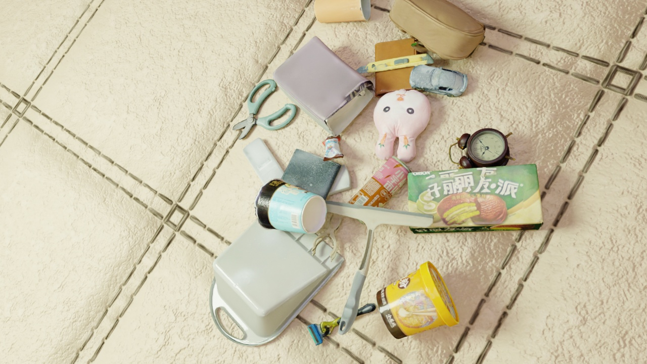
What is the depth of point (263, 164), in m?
1.067
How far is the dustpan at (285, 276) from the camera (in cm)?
99.7
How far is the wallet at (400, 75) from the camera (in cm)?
104.2
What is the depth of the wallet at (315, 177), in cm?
101.3
